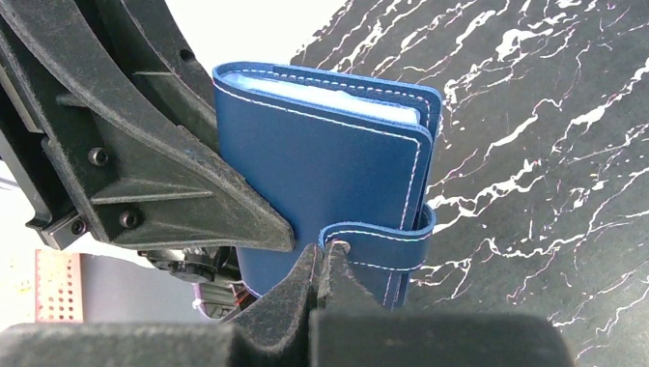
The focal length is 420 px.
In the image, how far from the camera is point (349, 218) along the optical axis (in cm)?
14.1

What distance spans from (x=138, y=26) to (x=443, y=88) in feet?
1.240

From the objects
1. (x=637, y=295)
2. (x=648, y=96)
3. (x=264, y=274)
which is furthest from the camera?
(x=648, y=96)

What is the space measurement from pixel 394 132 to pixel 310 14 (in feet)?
1.972

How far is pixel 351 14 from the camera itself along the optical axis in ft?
2.005

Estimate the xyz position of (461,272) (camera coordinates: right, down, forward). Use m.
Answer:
(0.130, 0.085, 0.387)

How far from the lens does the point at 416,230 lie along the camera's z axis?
13.6 cm

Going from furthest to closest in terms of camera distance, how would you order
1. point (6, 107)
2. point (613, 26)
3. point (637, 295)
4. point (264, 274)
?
point (613, 26)
point (637, 295)
point (264, 274)
point (6, 107)

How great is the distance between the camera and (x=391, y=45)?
0.544 m

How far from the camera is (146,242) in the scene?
0.566 ft

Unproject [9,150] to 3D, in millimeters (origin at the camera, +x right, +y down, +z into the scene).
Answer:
(-111, -12, 153)

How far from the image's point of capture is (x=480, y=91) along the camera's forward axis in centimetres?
44.6

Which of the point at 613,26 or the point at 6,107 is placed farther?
the point at 613,26

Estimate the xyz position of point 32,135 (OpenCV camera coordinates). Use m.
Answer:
(-0.106, -0.017, 0.158)

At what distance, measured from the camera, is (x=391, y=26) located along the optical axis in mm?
556

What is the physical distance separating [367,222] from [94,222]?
0.109 metres

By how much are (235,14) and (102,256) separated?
1.572ft

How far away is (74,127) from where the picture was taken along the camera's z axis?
0.151 m

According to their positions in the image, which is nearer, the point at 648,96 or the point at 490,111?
the point at 648,96

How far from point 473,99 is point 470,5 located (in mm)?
131

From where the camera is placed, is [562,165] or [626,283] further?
[562,165]

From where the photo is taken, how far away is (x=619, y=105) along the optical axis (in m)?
0.361

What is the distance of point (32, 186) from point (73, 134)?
0.096 ft
